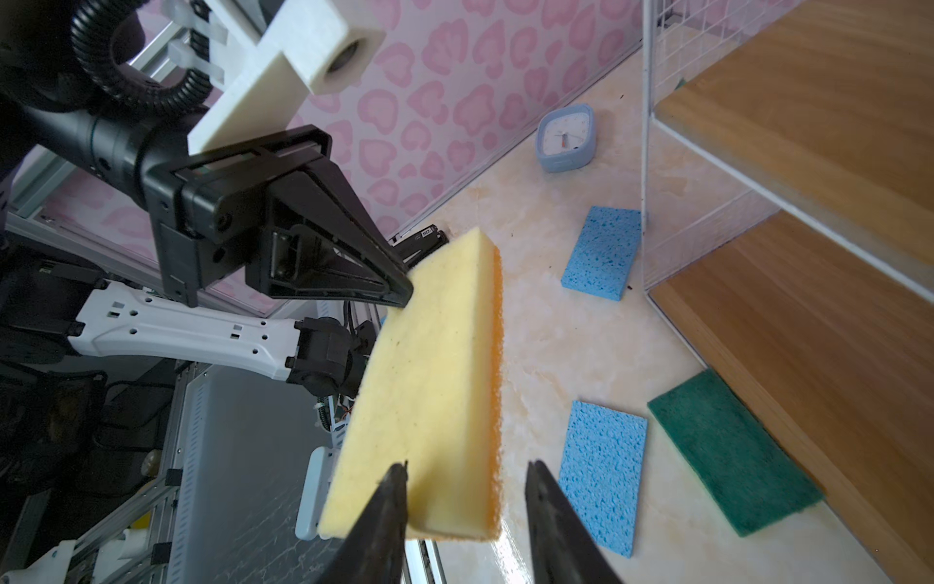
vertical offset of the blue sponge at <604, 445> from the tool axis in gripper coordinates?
0.197 m down.

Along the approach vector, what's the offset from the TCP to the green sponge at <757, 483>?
Approximately 0.119 m.

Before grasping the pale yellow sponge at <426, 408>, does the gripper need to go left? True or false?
True.

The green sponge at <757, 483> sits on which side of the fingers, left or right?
Right.

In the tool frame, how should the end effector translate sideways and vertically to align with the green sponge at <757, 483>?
0.246 m to the right / 0.168 m down.

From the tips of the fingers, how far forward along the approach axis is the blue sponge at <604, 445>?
Approximately 0.179 m.

